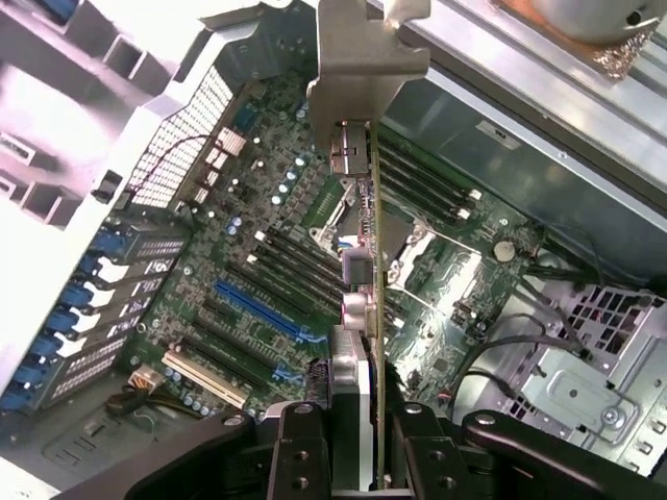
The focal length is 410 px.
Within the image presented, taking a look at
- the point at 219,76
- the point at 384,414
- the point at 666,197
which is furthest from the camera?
the point at 219,76

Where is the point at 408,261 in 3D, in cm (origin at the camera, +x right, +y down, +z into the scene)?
(6.9, 0.7, 37.6)

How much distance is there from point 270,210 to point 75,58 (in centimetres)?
24.1

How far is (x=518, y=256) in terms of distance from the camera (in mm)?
385

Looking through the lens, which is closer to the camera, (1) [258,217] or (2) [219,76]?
(2) [219,76]

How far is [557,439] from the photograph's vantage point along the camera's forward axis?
9.2 cm

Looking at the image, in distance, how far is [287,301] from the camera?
376mm

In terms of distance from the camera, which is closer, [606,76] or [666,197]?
[666,197]

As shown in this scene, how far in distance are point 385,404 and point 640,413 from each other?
0.305 meters

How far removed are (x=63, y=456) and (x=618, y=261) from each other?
0.456 meters

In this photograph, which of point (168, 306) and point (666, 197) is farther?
point (168, 306)

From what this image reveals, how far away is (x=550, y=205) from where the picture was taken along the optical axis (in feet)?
1.062

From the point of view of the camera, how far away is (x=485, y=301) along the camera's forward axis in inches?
15.17

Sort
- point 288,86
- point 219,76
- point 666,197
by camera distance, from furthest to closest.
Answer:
1. point 288,86
2. point 219,76
3. point 666,197

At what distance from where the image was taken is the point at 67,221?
14.96 inches

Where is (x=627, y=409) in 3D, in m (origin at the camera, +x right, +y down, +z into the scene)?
(0.225, 0.118, 0.309)

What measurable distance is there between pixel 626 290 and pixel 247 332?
0.340m

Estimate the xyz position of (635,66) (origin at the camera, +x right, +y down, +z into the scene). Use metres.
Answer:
(0.302, -0.189, 0.405)

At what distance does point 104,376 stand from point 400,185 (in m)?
0.322

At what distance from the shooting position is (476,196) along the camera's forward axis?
0.364 m

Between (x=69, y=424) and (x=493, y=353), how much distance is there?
36.3 centimetres

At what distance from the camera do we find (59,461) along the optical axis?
0.263 meters

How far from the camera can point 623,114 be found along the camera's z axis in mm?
402
